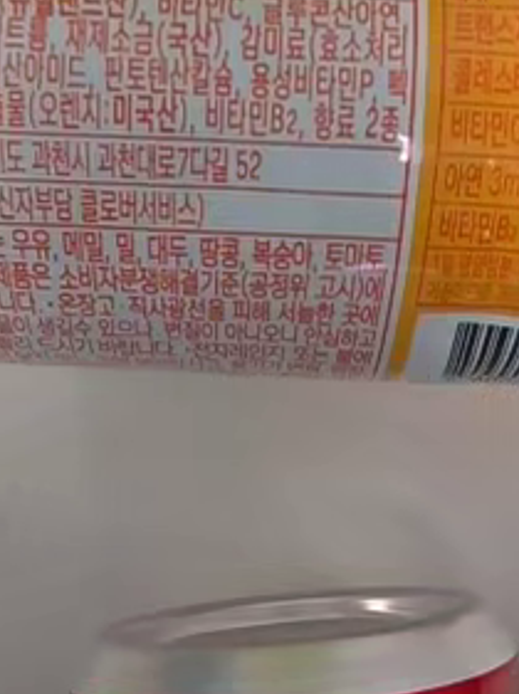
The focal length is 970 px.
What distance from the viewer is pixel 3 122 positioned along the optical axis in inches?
3.74

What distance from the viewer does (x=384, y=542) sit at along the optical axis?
0.462 ft

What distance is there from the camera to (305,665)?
0.296 ft

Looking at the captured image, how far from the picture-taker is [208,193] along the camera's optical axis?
3.79 inches

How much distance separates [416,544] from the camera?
14.1 cm

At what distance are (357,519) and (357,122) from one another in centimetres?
6.6

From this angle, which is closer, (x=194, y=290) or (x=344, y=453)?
(x=194, y=290)

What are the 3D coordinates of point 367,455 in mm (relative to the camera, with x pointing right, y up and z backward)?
(16, -16, -143)

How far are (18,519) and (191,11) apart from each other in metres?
0.078

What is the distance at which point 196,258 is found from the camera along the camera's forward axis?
99 millimetres

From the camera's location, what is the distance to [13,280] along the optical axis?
101 millimetres

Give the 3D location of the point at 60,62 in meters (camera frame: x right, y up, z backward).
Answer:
(-0.019, 0.026, -0.095)

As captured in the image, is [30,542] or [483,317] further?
[30,542]

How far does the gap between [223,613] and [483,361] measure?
0.177 ft

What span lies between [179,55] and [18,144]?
0.057 ft

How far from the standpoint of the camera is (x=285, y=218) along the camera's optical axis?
0.097m
